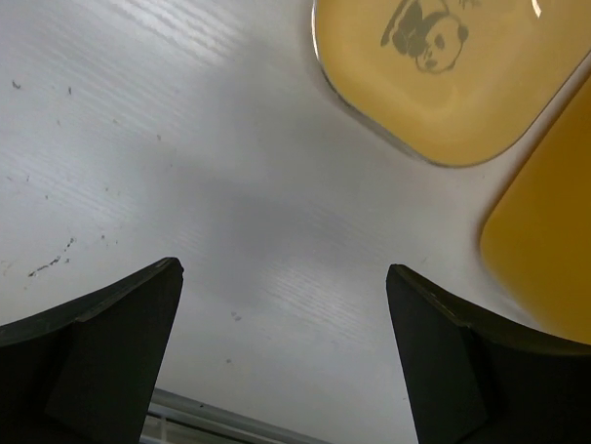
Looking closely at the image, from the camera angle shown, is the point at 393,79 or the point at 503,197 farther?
the point at 503,197

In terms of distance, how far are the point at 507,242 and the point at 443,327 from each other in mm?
176

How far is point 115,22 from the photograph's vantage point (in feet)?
0.65

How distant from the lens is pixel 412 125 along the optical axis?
0.773ft

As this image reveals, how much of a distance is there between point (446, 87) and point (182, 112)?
0.16m

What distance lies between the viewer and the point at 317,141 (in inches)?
9.33

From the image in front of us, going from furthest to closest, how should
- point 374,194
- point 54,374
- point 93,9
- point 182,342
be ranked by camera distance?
point 182,342, point 374,194, point 93,9, point 54,374

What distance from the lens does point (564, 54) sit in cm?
21.8

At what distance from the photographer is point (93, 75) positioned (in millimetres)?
206

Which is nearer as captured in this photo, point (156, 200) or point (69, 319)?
point (69, 319)

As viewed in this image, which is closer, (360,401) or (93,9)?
(93,9)

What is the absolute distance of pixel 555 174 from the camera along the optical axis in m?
0.22

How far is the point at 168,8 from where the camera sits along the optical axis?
0.20 metres

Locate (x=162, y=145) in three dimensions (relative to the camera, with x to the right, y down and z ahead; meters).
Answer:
(-0.078, -0.045, 0.224)

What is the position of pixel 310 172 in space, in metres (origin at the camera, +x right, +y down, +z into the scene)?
(0.010, -0.031, 0.243)

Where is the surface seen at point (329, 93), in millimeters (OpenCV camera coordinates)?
(20, -76, 228)

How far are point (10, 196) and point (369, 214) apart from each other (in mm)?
220

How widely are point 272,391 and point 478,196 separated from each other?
216 millimetres

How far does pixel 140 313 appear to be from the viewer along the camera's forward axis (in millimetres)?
113

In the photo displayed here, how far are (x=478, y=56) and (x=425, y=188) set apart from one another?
0.282ft

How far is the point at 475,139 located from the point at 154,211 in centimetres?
20.2

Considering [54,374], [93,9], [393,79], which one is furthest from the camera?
[393,79]

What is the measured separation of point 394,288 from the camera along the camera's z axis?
0.446 feet
